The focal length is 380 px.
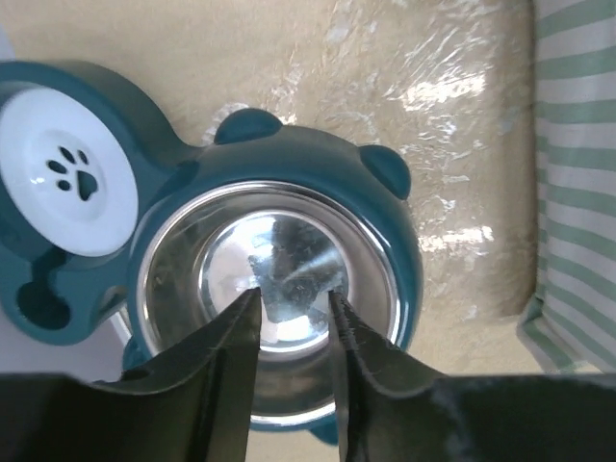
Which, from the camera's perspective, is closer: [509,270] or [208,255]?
[208,255]

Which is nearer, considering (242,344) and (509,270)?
(242,344)

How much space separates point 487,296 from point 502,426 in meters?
0.220

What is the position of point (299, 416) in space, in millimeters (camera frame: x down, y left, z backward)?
(87, 7, -178)

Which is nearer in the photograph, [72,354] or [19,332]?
[19,332]

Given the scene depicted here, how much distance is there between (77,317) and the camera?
216mm

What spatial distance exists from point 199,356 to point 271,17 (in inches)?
6.52

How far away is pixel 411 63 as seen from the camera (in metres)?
0.184

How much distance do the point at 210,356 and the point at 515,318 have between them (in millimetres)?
215

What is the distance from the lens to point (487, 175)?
0.662ft

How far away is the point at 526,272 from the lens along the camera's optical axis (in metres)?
0.222

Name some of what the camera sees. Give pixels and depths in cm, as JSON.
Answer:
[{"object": "white paw-print disc", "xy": [63, 188], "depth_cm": 20.5}, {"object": "steel bowl", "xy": [290, 254], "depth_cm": 17.6}]

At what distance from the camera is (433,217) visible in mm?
213

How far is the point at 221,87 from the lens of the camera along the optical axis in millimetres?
196

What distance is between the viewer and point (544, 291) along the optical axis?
20.7 centimetres

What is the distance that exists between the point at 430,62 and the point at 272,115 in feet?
0.274

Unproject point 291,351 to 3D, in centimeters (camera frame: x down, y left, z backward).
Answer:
(6.1, 1.2, -19.5)

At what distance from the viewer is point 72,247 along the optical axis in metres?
0.216
